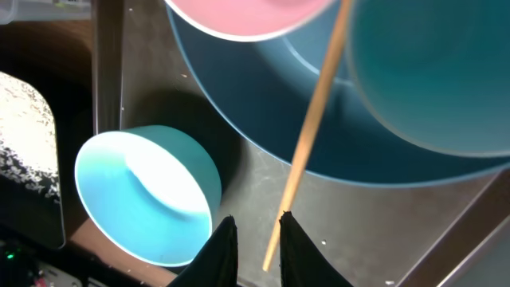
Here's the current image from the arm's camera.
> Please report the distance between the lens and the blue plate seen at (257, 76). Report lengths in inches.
6.4in
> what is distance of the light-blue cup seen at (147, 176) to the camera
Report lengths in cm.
24.4cm
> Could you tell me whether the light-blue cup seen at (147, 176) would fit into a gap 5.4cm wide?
nope
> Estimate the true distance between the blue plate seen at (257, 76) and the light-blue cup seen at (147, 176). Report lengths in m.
0.151m
